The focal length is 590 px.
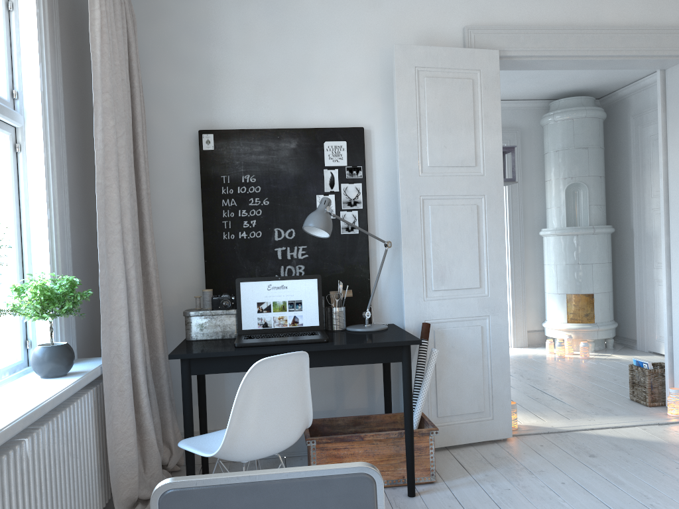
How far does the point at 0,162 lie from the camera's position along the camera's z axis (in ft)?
7.58

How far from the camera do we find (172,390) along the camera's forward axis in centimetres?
325

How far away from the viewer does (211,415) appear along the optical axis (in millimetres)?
3420

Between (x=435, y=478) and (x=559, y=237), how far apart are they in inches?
159

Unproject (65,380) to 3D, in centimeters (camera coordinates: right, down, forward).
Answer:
(-102, 43, 220)

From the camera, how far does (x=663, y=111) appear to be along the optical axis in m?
3.99

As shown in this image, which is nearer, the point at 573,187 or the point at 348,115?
the point at 348,115

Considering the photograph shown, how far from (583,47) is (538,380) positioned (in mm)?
2777

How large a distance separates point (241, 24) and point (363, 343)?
2.00m

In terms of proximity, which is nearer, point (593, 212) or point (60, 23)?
point (60, 23)

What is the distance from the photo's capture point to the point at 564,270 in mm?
6303

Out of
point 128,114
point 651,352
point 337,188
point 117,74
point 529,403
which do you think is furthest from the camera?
point 651,352

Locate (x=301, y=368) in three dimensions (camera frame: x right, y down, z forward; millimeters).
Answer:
(-147, 396, 2264)

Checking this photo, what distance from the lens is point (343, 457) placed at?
2.90 metres

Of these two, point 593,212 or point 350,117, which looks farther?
point 593,212

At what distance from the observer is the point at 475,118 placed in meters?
3.47

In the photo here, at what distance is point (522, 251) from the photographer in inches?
265

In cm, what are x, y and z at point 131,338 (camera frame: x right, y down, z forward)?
(-94, 33, 267)

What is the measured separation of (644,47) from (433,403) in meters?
2.54

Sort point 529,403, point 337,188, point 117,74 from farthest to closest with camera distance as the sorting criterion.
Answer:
point 529,403, point 337,188, point 117,74

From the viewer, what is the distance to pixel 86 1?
3.13 m

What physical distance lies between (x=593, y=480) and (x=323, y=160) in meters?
2.21

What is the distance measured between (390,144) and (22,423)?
8.16 feet
